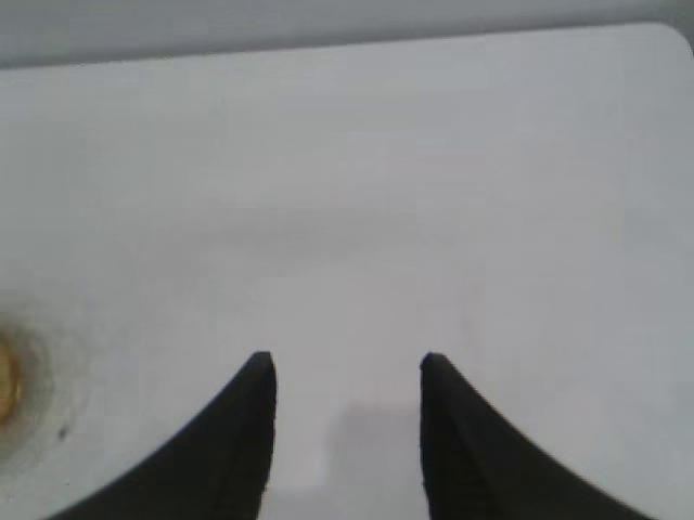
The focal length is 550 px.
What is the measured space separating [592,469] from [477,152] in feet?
0.799

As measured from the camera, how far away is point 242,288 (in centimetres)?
41.2

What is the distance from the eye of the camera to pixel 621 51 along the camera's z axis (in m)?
0.487

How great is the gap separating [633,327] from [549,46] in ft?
0.856

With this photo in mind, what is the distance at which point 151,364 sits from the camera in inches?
15.52

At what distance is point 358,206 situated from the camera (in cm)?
43.6

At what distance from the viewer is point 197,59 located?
1.665ft

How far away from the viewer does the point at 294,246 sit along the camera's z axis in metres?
0.423

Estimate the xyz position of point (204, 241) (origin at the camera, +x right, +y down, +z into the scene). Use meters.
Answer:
(-0.112, -0.006, 0.429)

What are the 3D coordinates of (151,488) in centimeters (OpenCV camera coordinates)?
(-2.5, 3.0, 7.1)

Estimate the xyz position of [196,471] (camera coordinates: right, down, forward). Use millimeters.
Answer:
(-21, 30, 76)

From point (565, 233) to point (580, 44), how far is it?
192mm

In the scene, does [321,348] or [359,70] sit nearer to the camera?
[321,348]

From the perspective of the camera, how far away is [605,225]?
415 millimetres

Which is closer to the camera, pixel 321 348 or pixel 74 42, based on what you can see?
pixel 321 348

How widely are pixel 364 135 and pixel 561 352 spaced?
22.7 cm

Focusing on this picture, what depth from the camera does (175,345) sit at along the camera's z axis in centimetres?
39.8

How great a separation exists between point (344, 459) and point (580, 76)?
366 millimetres

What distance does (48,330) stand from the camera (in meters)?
0.400

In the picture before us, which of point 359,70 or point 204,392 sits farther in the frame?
point 359,70

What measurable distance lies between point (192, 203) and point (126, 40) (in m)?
0.210
